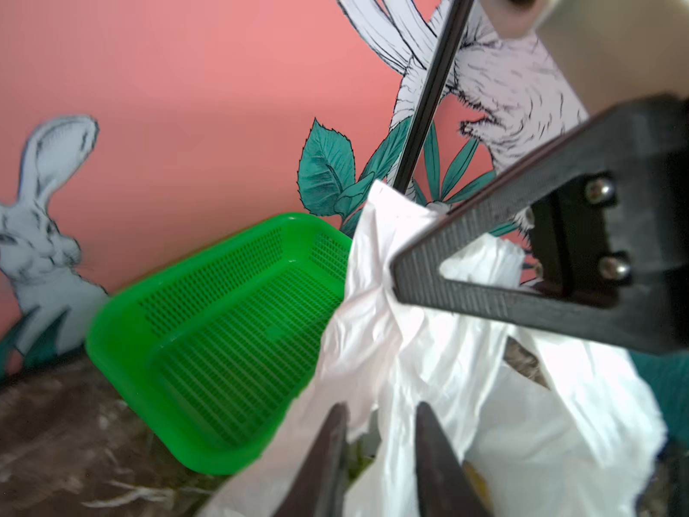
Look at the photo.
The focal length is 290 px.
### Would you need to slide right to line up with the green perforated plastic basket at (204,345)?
Nope.

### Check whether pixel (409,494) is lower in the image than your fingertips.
Yep.

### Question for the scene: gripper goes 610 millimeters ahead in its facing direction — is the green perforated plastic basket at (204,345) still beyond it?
Nope.

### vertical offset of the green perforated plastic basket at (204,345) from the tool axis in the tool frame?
Down by 229 millimeters.

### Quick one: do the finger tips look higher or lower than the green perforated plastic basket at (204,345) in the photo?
Lower.

